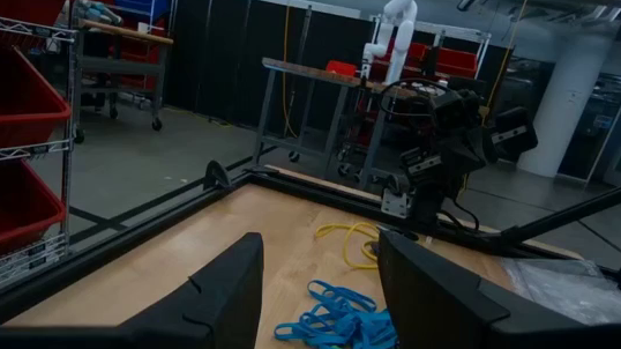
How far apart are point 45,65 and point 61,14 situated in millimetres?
2700

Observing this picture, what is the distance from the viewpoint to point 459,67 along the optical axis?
11.905 ft

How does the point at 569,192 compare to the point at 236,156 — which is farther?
the point at 569,192

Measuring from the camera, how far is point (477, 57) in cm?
399.9

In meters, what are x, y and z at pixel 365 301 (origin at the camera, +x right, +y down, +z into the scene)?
(0.066, 0.153, 0.452)

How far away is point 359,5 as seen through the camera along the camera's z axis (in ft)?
14.57

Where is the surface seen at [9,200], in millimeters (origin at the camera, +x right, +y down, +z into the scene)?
(-978, 84, 1152)

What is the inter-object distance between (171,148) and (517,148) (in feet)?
10.78

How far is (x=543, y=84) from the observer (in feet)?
15.74

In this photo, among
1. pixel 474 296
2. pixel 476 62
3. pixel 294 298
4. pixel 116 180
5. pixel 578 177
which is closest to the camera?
pixel 474 296

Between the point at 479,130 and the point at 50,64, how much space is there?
374.7 cm

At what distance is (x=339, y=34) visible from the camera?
409.4 centimetres

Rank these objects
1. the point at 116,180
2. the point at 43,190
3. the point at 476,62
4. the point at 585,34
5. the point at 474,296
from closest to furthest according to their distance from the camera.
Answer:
1. the point at 474,296
2. the point at 43,190
3. the point at 116,180
4. the point at 476,62
5. the point at 585,34

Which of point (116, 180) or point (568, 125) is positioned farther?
point (568, 125)

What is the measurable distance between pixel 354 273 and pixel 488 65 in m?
4.34

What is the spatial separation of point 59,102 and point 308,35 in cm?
347.2

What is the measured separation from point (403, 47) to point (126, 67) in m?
2.46

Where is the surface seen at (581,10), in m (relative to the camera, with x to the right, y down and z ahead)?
(3.157, -1.907, 4.544)

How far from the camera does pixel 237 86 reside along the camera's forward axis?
4602 mm

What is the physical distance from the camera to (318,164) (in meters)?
3.63

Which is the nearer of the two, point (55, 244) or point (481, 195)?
point (55, 244)

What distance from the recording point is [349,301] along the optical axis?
1.462ft

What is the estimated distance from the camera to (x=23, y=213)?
3.785ft
